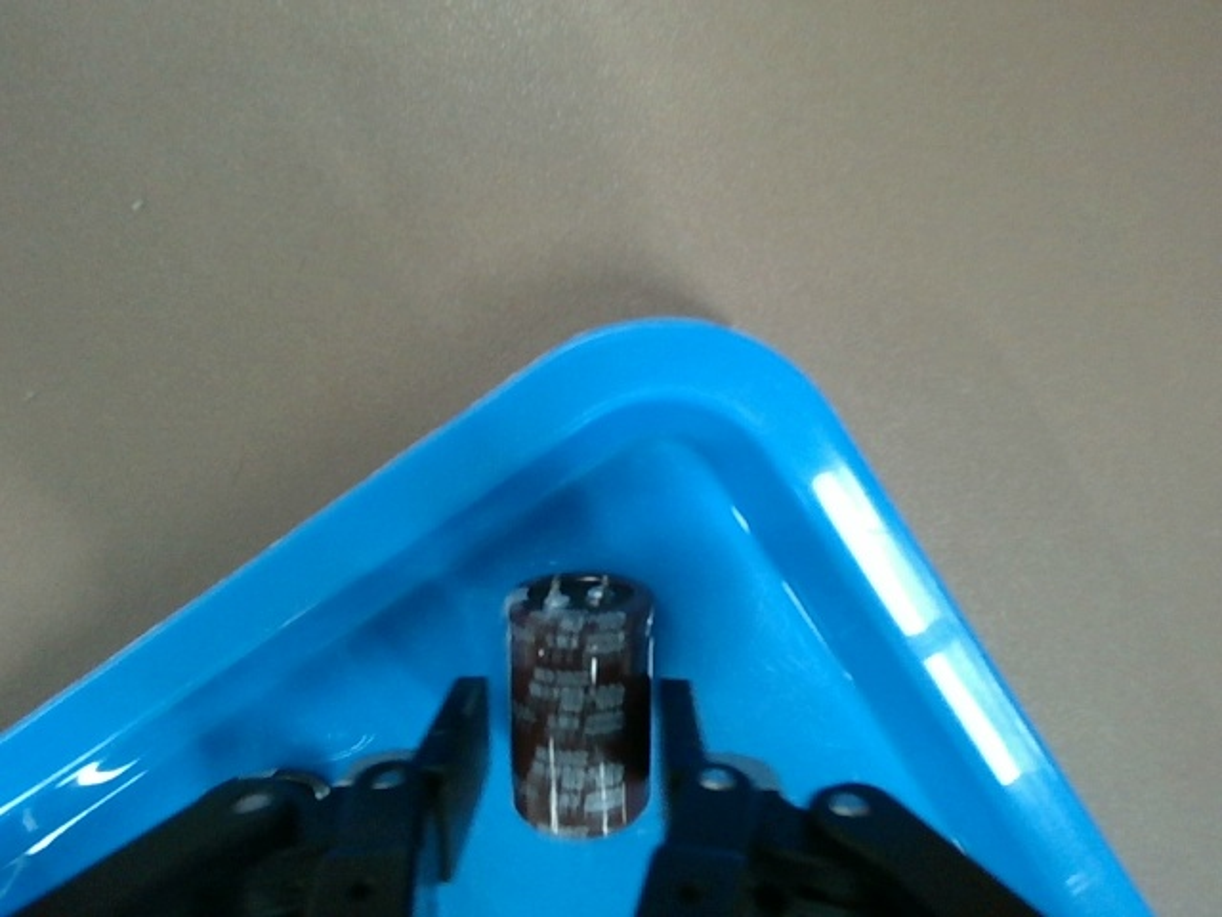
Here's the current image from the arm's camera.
Tell me the width of the electrolytic capacitor in the real world. Report lengths in m. Tell me briefly.
Answer: Looks like 0.024 m.
So how long's the electrolytic capacitor in m? Tell me briefly.
Answer: 0.046 m or so.
Using depth, how far is the electrolytic capacitor at (579, 625) from the tray at (659, 453) in m? Tell me briefly.
Answer: Just about 0.047 m.
Which is nearer to the camera, would you say: the electrolytic capacitor or the tray? Answer in a sentence.
Answer: I'd say the electrolytic capacitor.
